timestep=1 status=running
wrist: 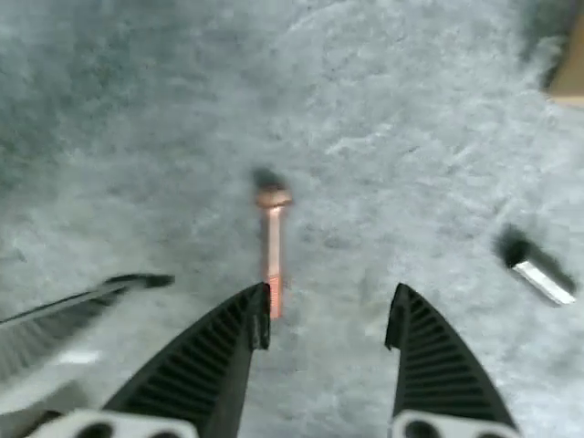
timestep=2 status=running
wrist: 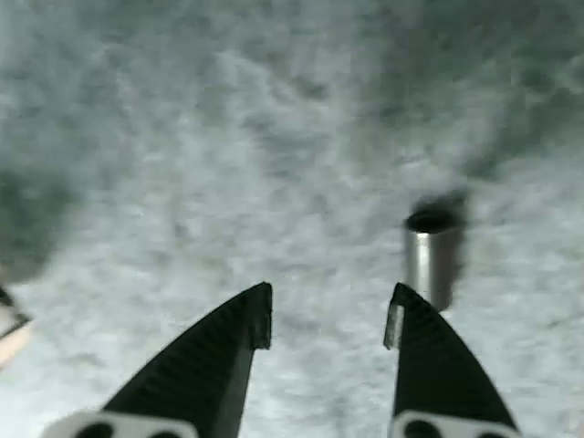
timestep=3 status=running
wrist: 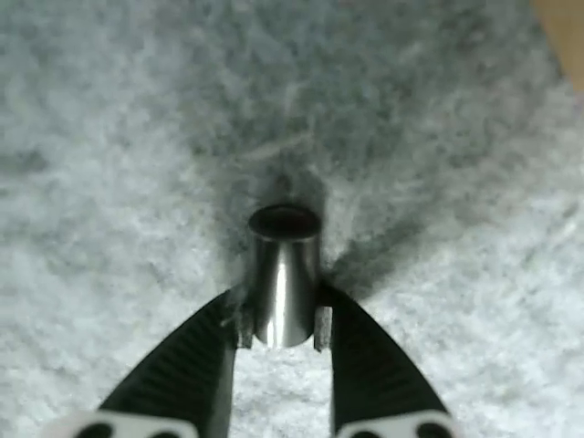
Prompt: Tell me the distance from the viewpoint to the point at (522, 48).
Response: About 0.082 m.

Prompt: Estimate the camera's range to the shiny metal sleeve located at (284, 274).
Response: About 0.094 m.

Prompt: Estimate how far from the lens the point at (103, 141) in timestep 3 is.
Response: About 0.100 m.

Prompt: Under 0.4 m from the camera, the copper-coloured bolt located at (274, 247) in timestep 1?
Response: Yes.

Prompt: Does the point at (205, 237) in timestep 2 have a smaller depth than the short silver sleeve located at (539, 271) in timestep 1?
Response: Yes.

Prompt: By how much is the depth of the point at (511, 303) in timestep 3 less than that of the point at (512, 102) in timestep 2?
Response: 0.022 m.

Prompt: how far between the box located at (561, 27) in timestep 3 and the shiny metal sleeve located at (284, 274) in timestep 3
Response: About 0.075 m.

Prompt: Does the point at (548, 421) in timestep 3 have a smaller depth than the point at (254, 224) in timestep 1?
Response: Yes.

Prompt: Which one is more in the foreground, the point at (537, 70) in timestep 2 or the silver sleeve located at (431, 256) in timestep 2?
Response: The point at (537, 70) in timestep 2.

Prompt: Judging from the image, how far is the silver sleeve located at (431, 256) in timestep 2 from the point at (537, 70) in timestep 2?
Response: About 0.068 m.

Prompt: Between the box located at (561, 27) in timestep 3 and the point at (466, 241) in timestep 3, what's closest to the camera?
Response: The box located at (561, 27) in timestep 3.

